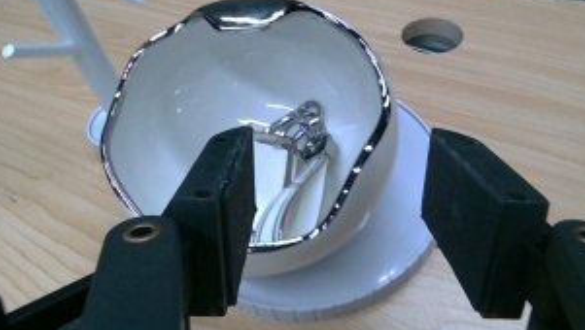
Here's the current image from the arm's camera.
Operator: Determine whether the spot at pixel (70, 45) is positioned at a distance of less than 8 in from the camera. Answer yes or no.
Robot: no
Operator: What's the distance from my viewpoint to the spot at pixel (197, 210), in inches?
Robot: 3.0 in
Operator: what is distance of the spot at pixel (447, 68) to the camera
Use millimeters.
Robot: 316 mm
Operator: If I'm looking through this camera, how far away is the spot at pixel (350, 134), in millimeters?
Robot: 228 mm
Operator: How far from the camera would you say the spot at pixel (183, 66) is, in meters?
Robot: 0.228 m
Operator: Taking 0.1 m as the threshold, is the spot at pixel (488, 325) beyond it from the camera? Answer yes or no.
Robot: yes
